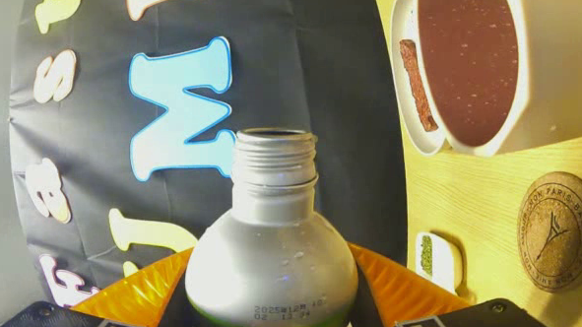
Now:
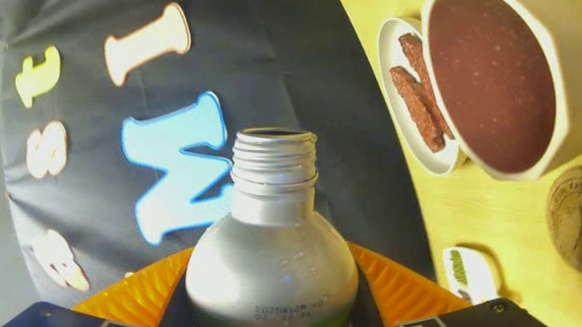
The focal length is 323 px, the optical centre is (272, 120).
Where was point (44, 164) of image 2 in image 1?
[50, 91]
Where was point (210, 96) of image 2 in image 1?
[222, 40]
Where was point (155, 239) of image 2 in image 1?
[143, 176]
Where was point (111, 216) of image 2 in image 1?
[106, 147]
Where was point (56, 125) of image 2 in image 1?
[68, 53]
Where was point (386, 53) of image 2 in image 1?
[399, 24]
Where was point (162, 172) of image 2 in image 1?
[163, 109]
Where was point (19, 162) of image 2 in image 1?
[25, 87]
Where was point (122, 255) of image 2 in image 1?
[109, 188]
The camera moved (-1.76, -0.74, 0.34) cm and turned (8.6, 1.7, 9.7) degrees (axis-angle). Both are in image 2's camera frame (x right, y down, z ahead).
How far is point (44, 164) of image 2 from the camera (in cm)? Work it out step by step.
In image 1: (50, 91)
Lens distortion: too large to triangulate
Estimated depth ≈ 85.4 cm
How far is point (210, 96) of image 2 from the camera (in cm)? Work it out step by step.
In image 1: (222, 40)
Lens distortion: too large to triangulate
Estimated depth ≈ 72.9 cm
